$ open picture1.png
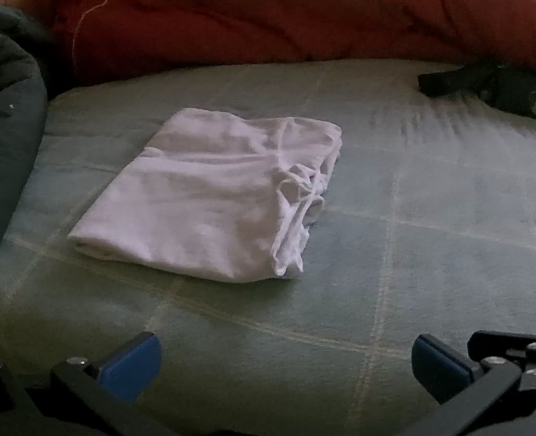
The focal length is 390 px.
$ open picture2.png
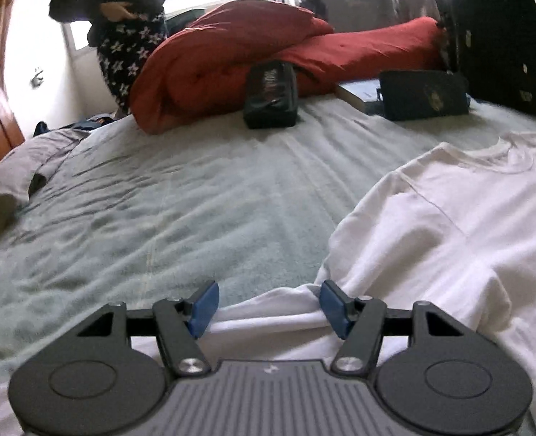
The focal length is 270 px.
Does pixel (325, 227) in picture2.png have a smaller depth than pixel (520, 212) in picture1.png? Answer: yes
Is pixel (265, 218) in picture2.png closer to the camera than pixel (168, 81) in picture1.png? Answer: yes
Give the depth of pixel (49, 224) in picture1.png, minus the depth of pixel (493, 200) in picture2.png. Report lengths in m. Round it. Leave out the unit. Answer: 0.20
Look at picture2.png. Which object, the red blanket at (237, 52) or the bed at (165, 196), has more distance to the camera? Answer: red blanket
